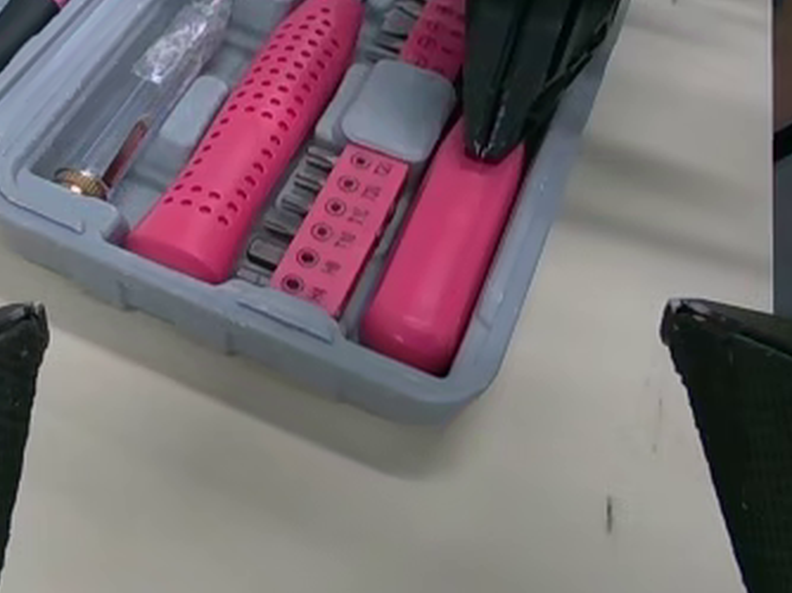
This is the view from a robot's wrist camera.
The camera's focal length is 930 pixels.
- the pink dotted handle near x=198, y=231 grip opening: 2.0 cm.
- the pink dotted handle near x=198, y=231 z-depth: 19.1 cm.
